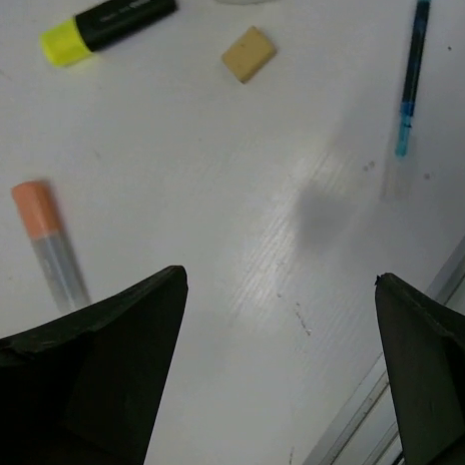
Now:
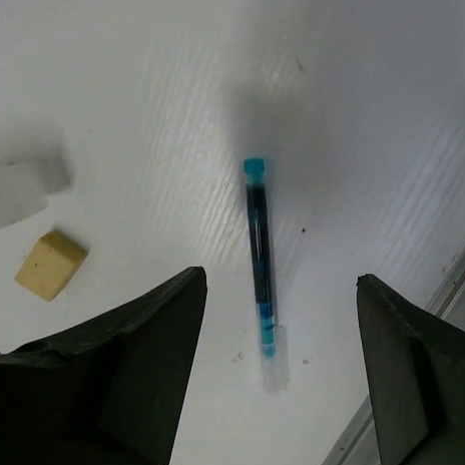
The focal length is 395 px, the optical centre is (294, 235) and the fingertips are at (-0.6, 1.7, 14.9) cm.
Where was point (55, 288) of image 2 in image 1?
[249, 68]
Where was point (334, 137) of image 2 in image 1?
out of view
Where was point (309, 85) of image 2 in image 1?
out of view
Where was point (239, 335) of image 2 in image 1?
[374, 145]
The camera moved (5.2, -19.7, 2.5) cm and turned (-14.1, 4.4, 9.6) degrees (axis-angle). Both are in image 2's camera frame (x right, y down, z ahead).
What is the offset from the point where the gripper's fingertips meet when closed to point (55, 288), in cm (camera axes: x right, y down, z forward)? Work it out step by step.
Same point in image 1: (249, 68)
Lens distortion: small
With the camera's turn undone = (249, 68) rotated by (14.1, -4.4, -9.6) degrees = (168, -51)
Disparity in y = -51 - 288 = -339 px
Pixels from centre = -51 - 235 = -286 px
Depth = (focal length · move down - pixels from centre · move ahead) / disparity = (395 · (-19.7) - (-286) · 2.5) / (-339) = (-7781.5 - (-715)) / (-339) = -7066.5 / (-339) = 20.8 cm
Right of the camera = (x - centre x) · depth / focal length = (55 - 294) · 20.8 / 395 = -12.6 cm
Down from the camera = (y - centre y) · depth / focal length = (288 - 235) · 20.8 / 395 = 2.8 cm
Offset = (right, down, depth) - fingertips = (-12.6, 2.8, 20.8) - (-0.6, 1.7, 14.9) = (-12.0, 1.1, 5.9) cm
Would closing now pinch that exact spot? no
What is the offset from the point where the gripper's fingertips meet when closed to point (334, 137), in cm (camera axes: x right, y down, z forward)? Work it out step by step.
Same point in image 1: out of view, so can't triangulate
Depth by eye ≈ 17.9 cm
Right of the camera = (x - centre x) · depth / focal length = (334 - 294) · 17.9 / 395 = 1.8 cm
Down from the camera = (y - centre y) · depth / focal length = (137 - 235) · 17.9 / 395 = -4.4 cm
Offset = (right, down, depth) - fingertips = (1.8, -4.4, 17.9) - (-0.6, 1.7, 14.9) = (2.4, -6.1, 3.0) cm
Would closing now pinch that exact spot? no
